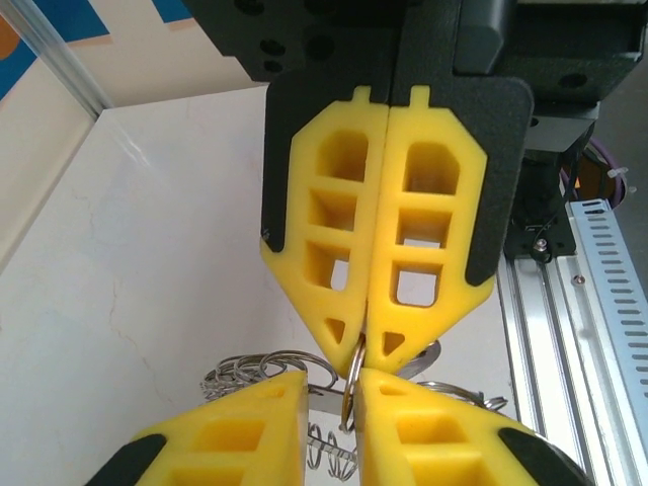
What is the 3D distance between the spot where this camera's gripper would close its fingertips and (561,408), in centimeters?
34.1

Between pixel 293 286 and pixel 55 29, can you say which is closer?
pixel 293 286

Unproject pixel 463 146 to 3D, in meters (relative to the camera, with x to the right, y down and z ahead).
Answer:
(0.026, -0.018, 0.075)

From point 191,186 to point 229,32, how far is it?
55.5 cm

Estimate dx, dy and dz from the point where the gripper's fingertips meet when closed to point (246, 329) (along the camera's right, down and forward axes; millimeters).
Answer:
(-91, 65, 363)

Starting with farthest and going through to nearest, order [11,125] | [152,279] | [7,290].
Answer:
[11,125]
[7,290]
[152,279]

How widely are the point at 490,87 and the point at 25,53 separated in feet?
2.938

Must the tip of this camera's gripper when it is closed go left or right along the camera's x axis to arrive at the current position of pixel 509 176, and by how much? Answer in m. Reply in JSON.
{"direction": "right", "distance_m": 0.033}

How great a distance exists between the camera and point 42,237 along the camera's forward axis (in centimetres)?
63.1

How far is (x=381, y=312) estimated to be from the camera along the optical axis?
3.37 inches

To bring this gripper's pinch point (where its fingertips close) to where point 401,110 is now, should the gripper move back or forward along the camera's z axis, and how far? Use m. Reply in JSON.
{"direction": "back", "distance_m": 0.017}

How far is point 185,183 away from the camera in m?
0.625

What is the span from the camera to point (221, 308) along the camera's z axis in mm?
480

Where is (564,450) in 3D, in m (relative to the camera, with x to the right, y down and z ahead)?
(0.199, 0.172, 0.326)

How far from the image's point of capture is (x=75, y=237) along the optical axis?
61.3 cm

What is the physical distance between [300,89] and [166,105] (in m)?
0.784

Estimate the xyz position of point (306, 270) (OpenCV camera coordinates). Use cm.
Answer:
(-0.4, 0.6, 9.0)

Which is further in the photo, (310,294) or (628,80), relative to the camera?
(628,80)

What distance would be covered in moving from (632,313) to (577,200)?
0.143 m

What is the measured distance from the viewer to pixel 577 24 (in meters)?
0.088

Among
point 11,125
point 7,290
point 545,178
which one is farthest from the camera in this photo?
point 11,125

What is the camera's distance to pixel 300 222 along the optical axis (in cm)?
8.6

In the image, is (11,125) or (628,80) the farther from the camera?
(11,125)

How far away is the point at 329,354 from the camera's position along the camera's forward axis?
9.1cm

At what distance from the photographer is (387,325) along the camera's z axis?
0.282ft

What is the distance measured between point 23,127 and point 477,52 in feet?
2.793

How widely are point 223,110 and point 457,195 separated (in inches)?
27.80
